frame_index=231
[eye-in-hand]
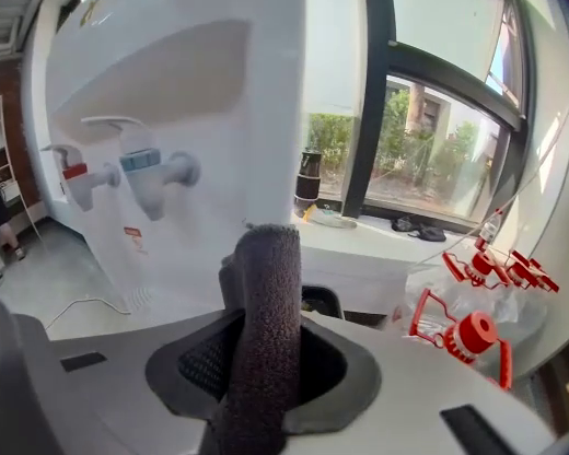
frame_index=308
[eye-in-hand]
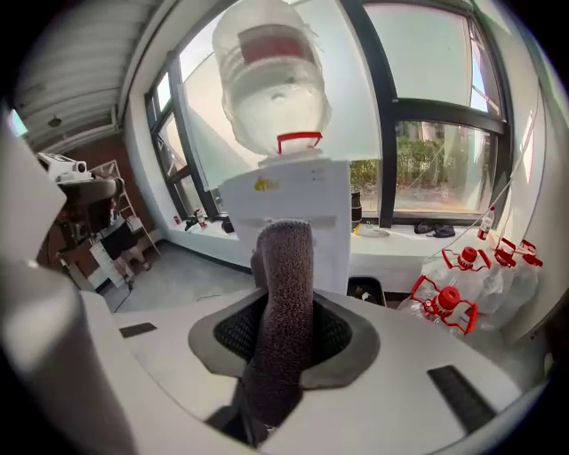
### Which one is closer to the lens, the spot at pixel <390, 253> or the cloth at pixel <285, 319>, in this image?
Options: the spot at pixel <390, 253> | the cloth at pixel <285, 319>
the cloth at pixel <285, 319>

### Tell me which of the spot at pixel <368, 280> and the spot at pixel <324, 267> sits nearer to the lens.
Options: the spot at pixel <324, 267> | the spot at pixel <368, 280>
the spot at pixel <324, 267>

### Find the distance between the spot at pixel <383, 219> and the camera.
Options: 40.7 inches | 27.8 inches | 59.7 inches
27.8 inches

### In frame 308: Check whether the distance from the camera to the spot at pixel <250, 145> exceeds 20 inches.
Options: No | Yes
No

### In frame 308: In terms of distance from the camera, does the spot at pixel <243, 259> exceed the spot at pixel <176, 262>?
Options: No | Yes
No

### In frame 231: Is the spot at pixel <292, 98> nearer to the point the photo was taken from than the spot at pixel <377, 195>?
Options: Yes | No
Yes

